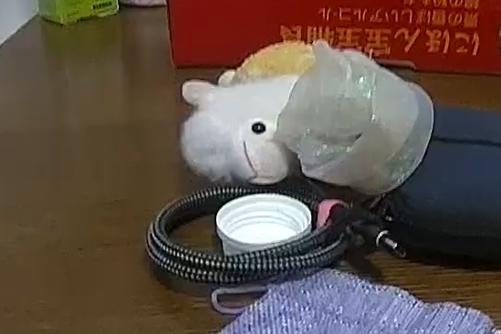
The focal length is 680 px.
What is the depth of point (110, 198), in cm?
34.8
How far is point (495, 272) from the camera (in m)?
0.28
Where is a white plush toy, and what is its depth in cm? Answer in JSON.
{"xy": [225, 139], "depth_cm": 30.8}
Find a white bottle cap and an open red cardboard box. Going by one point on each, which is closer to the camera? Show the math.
White bottle cap: at (262, 223), depth ~ 29.0 cm
Open red cardboard box: at (373, 15), depth ~ 49.1 cm
Depths: 29.0 < 49.1
Answer: white bottle cap
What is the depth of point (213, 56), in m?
0.52
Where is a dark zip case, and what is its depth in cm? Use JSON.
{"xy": [467, 183], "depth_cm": 29.1}
